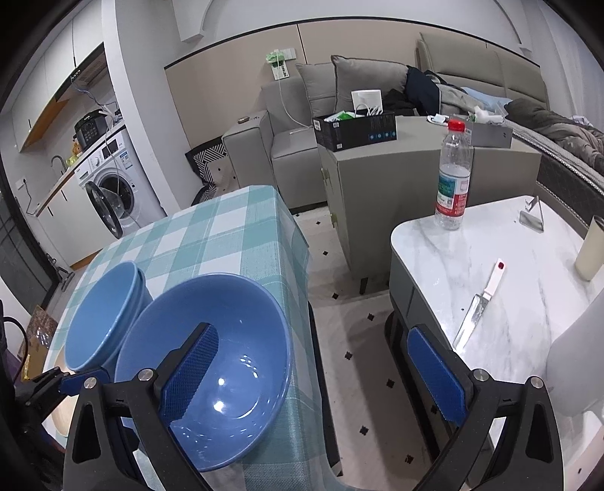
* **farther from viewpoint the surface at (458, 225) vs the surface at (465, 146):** surface at (458, 225)
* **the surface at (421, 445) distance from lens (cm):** 40.0
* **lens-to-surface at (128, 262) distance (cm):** 23.2
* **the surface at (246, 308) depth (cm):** 19.1
